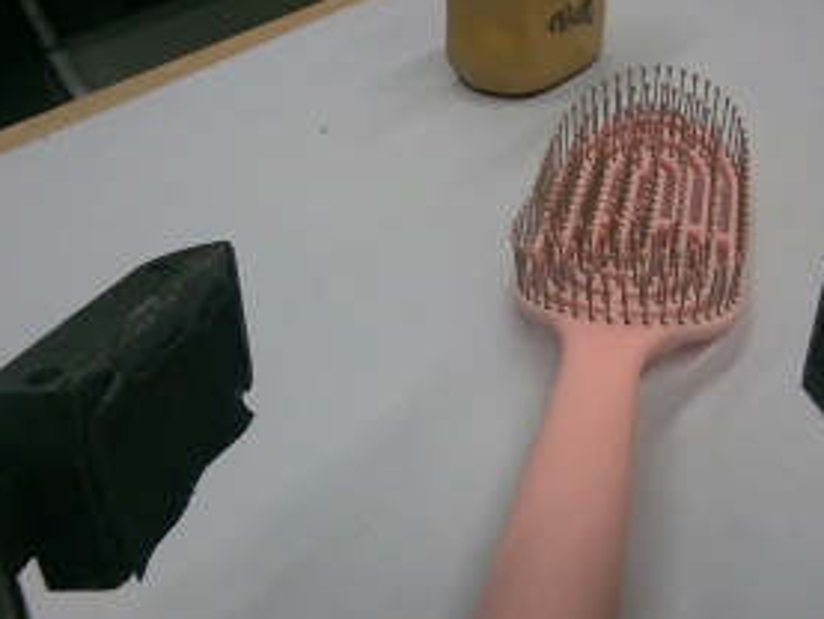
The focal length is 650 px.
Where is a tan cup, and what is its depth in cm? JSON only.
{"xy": [525, 4], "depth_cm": 29.6}
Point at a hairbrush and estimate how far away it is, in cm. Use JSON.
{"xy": [632, 218], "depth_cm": 21.5}
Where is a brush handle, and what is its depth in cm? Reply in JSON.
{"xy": [548, 608], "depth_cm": 12.4}
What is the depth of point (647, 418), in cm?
17.6
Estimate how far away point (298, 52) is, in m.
0.42
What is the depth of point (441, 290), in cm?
22.6
